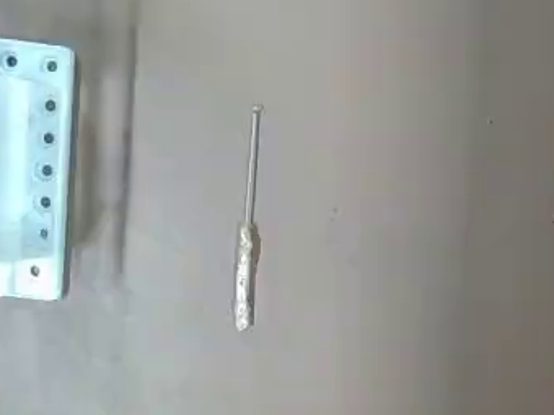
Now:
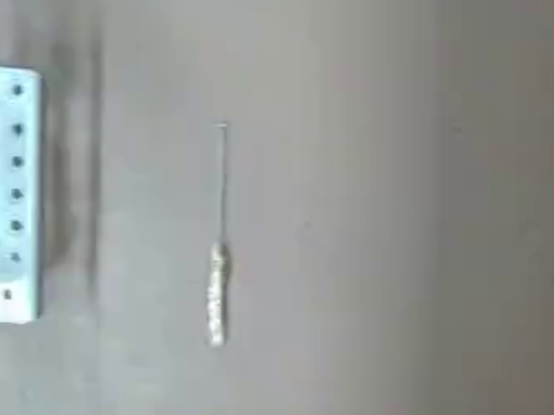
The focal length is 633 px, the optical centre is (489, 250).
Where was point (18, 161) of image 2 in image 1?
[50, 138]
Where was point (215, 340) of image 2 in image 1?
[240, 325]
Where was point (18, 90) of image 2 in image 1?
[52, 66]
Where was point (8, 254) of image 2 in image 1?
[37, 230]
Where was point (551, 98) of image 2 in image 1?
out of view
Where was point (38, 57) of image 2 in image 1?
[72, 34]
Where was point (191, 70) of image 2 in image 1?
[226, 53]
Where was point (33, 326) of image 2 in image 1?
[58, 304]
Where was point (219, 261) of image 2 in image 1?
[247, 244]
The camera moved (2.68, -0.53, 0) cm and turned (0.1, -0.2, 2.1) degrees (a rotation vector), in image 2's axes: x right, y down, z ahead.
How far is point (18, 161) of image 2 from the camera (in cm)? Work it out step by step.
In image 1: (50, 138)
Lens distortion: too large to triangulate
Estimated depth ≈ 53.5 cm
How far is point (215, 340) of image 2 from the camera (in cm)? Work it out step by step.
In image 1: (240, 325)
Lens distortion: small
Without the rotation = (240, 325) rotated by (-0.1, 0.2, -2.1) degrees = (245, 335)
Parallax in x = 245 − 215 = 30 px
Pixels from centre = 245 − 489 = -244 px
Depth = (focal length × move right − pixels from centre × move ahead) ÷ parallax = (633 × 2.68 − (-244) × 0) ÷ 30 = (1696.44 − 0) ÷ 30 = 1696.44 ÷ 30 = 56.5 cm
